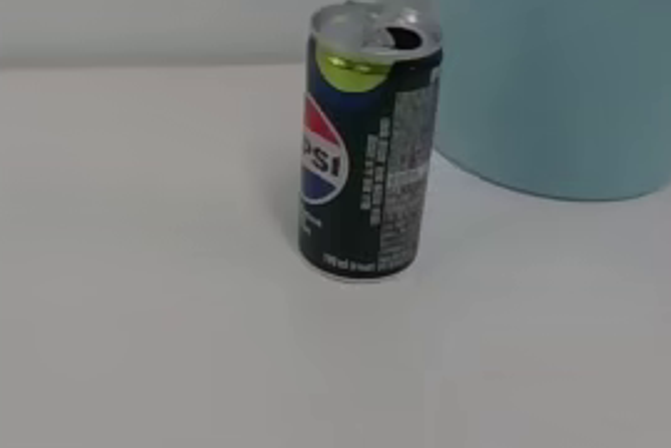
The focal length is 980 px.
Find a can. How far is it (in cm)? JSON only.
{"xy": [371, 88], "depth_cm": 36.1}
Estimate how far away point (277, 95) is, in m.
0.550
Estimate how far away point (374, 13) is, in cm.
38.7
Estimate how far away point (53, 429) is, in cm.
31.7
